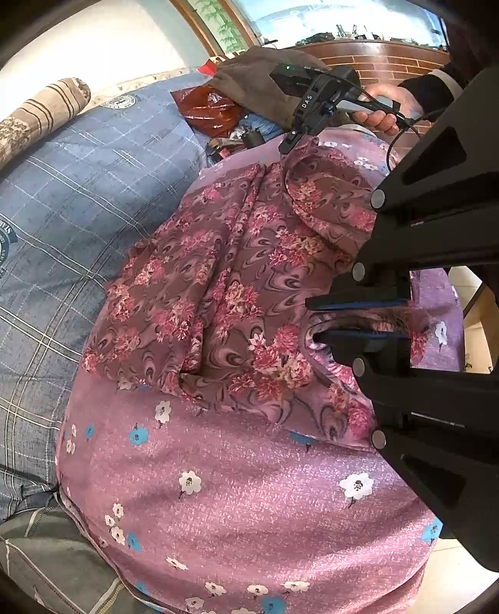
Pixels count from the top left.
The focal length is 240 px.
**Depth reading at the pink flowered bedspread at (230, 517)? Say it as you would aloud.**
thirteen centimetres

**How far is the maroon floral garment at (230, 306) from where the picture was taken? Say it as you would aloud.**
twenty-three centimetres

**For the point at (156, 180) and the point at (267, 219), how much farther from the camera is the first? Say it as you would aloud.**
seventeen centimetres

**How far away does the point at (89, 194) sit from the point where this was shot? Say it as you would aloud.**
thirty-four centimetres

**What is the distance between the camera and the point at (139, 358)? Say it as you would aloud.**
twenty-two centimetres

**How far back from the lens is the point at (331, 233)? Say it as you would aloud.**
twenty-one centimetres

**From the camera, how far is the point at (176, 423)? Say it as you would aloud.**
eighteen centimetres

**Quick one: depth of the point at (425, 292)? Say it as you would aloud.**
eighteen centimetres

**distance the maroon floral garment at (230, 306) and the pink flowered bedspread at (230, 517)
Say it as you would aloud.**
nineteen centimetres

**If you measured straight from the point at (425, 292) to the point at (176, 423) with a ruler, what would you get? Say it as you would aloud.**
twenty-six centimetres

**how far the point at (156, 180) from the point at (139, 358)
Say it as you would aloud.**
forty-five centimetres

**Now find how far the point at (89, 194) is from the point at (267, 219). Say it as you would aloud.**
thirty-seven centimetres

